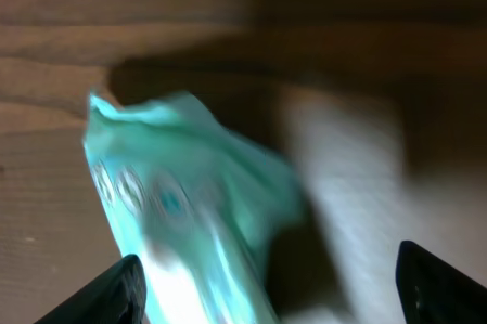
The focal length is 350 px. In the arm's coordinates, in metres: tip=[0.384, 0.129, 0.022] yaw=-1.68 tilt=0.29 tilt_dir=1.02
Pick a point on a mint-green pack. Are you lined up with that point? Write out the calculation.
Mint-green pack: at (200, 191)
Where the gripper would land: (279, 232)
Error right in the picture ≈ -0.021 m
Error up in the picture ≈ 0.019 m
Picture right, in the arm's axes = (cos(yaw), sin(yaw)) = (cos(-1.68), sin(-1.68)) = (-0.109, -0.994)
Picture up, in the arm's axes = (-sin(yaw), cos(yaw)) = (0.994, -0.109)
Move = error right × picture right + error up × picture up = -0.021 × (-0.109, -0.994) + 0.019 × (0.994, -0.109) = (0.021, 0.019) m
Goal = tip + move = (0.384, 0.129) + (0.021, 0.019) = (0.405, 0.148) m
Distance to move = √(0.021² + 0.019²) = 0.028 m
Lined up (within 0.02 m)? 0.028 ≥ 0.02, so no
